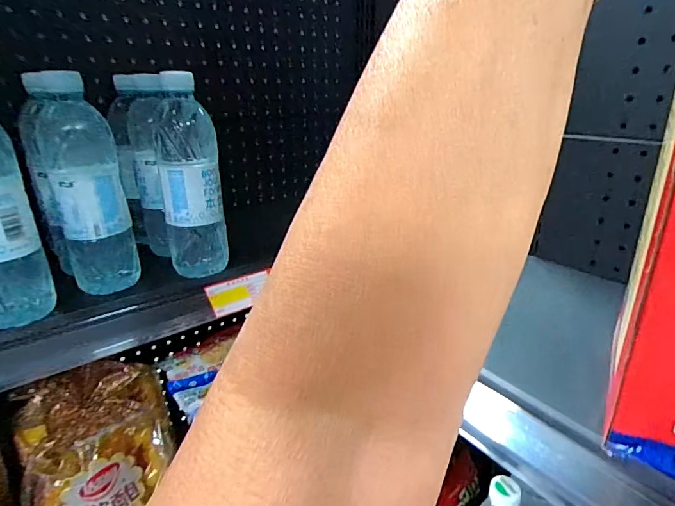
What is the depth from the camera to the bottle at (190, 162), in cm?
46.0
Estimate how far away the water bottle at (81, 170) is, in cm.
42.2
